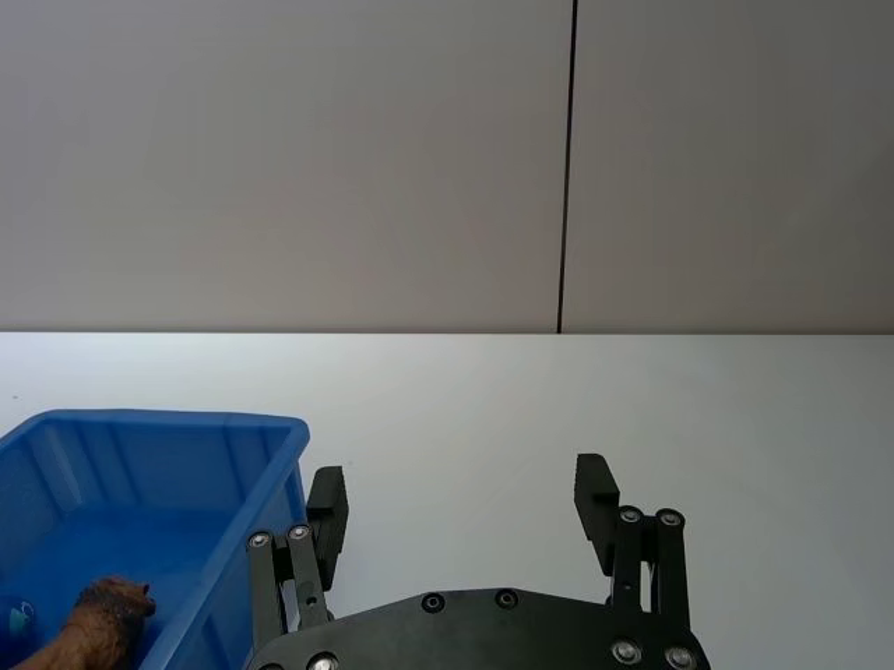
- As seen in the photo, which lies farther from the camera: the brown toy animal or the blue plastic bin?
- the blue plastic bin
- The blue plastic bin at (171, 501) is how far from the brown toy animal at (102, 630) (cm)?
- 11 centimetres
